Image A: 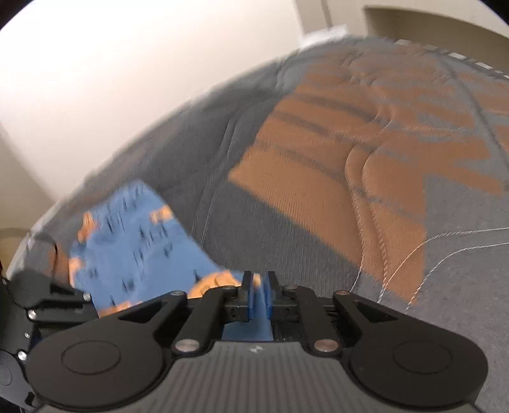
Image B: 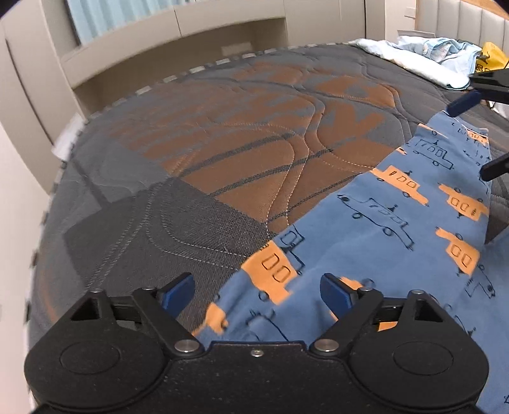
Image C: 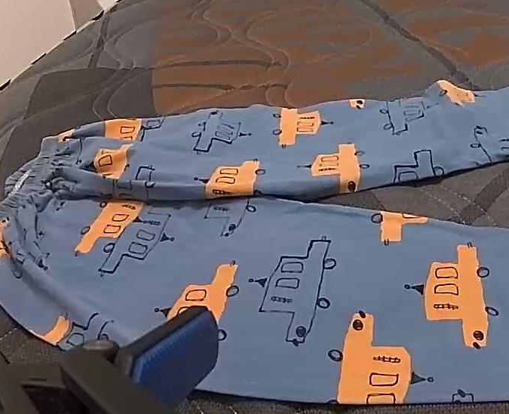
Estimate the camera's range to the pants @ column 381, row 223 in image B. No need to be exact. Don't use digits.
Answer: twenty-two centimetres
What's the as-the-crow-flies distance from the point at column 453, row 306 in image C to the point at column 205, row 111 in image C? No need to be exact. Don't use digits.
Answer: thirty-nine centimetres
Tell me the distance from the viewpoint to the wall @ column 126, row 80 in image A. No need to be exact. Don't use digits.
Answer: ninety-nine centimetres
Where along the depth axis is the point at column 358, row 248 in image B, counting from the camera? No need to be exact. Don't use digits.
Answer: twenty centimetres
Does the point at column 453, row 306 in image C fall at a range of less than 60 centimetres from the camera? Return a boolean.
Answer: true
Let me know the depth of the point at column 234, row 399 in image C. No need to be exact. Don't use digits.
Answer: thirty-four centimetres
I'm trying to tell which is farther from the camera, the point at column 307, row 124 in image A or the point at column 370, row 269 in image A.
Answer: the point at column 307, row 124 in image A
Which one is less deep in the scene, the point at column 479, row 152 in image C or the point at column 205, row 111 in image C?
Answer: the point at column 479, row 152 in image C
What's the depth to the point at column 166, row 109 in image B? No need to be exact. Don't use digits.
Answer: fifty-one centimetres
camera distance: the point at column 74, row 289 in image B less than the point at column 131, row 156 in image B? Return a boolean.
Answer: true
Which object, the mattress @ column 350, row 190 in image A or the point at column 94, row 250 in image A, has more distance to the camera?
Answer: the point at column 94, row 250 in image A
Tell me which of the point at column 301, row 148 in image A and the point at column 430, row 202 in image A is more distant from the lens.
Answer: the point at column 301, row 148 in image A
